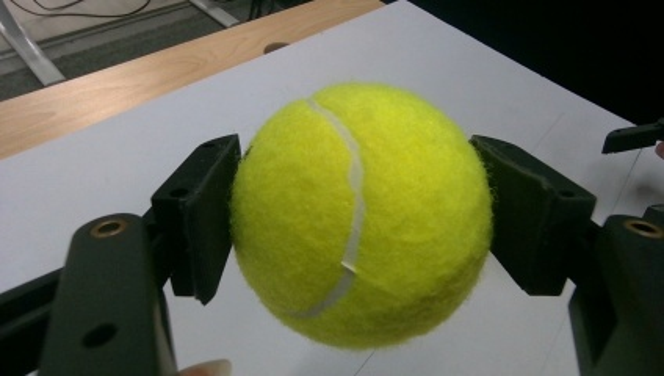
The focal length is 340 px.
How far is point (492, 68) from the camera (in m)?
0.474
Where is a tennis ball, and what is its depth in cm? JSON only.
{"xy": [360, 201], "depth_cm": 7.2}
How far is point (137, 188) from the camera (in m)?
0.270
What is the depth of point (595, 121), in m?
0.434
